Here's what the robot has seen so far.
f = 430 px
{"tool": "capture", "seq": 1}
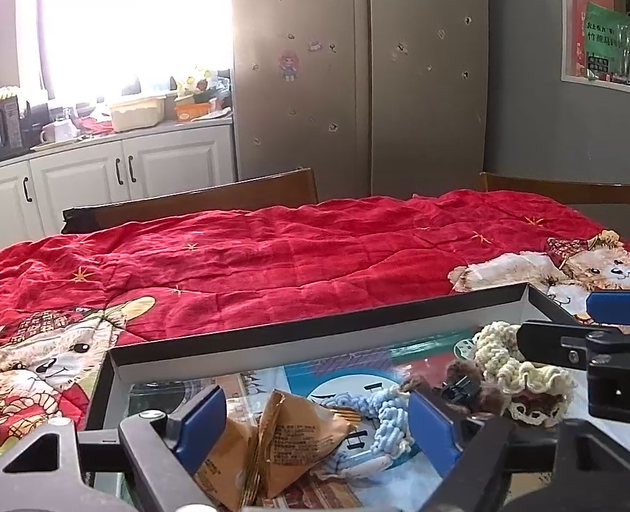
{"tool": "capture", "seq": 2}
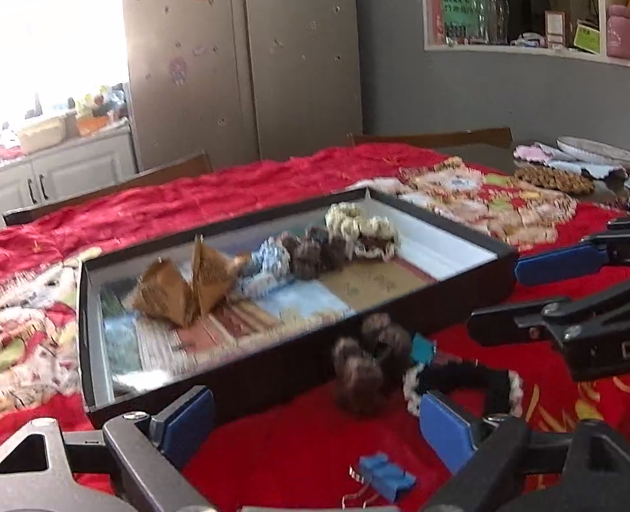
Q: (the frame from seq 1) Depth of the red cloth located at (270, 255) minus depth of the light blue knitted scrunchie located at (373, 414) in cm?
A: 23.4 centimetres
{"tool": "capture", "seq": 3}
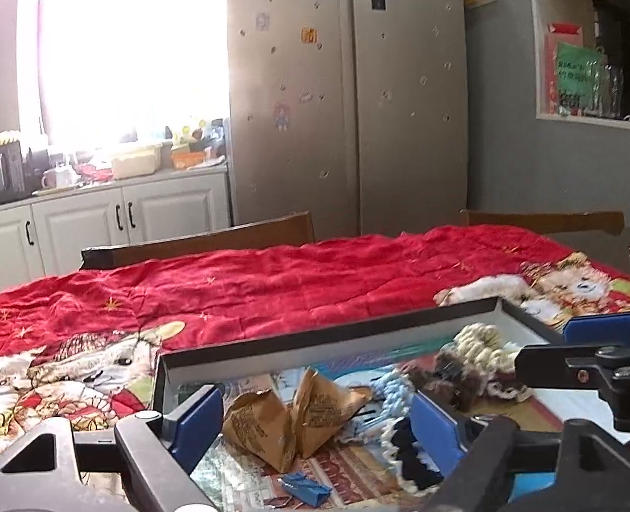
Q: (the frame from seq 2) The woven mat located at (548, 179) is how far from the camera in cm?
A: 65.9 centimetres
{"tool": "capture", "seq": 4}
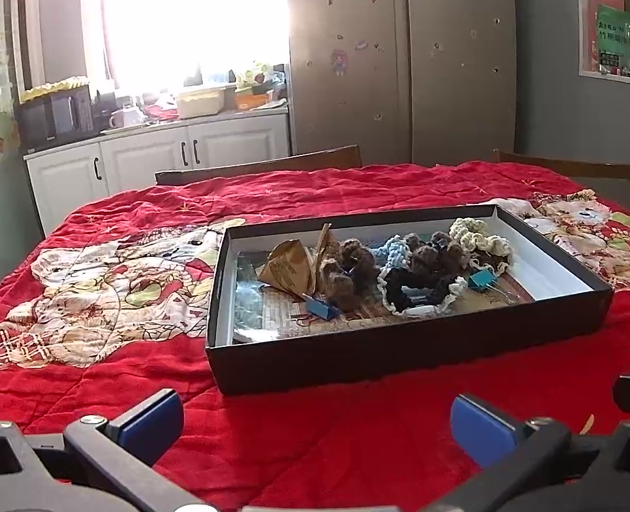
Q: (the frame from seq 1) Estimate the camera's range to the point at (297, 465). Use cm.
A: 18.0 centimetres
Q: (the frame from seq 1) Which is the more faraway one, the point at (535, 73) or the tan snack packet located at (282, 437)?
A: the point at (535, 73)
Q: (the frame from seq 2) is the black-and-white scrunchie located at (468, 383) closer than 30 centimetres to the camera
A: yes
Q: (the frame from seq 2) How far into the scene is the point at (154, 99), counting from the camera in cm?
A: 134.2 centimetres
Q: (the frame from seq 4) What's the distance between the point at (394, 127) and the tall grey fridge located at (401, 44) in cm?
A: 32.8 centimetres
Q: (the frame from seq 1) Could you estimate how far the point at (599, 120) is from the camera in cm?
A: 99.2 centimetres
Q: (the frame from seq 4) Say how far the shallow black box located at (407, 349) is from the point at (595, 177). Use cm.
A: 83.0 centimetres
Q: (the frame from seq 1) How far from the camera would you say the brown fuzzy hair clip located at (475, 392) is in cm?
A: 21.3 centimetres
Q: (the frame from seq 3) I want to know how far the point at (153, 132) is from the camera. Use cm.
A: 198.6 centimetres
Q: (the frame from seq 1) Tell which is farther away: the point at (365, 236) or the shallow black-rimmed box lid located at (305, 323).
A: the point at (365, 236)
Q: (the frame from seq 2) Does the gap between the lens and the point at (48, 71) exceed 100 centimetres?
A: yes
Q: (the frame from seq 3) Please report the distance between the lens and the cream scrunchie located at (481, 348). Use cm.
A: 29.9 centimetres
